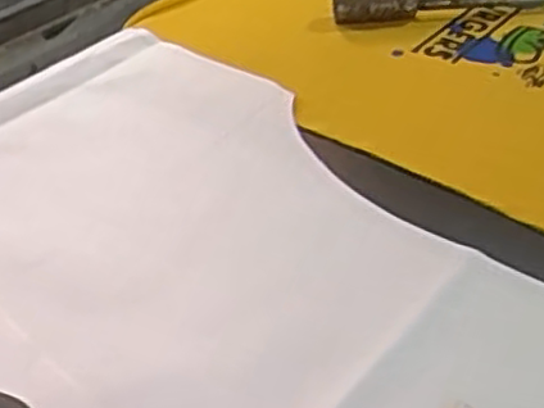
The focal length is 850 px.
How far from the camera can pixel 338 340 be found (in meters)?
0.314

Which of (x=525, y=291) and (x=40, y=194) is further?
(x=40, y=194)

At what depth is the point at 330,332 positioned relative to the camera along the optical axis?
31.7 centimetres

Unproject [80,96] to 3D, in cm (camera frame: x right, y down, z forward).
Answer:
(-10.4, -5.8, 45.8)

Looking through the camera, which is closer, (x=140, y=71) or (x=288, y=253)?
(x=288, y=253)

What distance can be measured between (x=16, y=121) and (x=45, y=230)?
97mm

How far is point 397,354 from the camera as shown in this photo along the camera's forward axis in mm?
309

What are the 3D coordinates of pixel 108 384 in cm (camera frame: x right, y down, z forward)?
(-5.8, 6.4, 30.4)

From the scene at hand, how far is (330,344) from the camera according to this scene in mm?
313

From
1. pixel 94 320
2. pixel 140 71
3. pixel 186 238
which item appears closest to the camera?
pixel 94 320

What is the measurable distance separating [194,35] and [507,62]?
7.33 inches

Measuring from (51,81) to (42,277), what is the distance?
6.39 inches

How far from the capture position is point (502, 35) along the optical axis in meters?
0.489

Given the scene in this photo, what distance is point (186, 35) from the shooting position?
0.515 meters

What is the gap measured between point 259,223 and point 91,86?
154 mm

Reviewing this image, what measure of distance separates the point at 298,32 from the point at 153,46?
0.086m

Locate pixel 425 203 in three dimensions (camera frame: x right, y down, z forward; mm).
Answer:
(67, 0, 374)

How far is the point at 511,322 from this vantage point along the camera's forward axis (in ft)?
1.042

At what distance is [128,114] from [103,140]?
0.083 ft

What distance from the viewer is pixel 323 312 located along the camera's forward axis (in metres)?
0.325

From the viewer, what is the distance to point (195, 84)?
0.463m

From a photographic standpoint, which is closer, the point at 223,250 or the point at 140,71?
the point at 223,250

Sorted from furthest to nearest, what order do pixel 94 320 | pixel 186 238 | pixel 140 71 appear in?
1. pixel 140 71
2. pixel 186 238
3. pixel 94 320
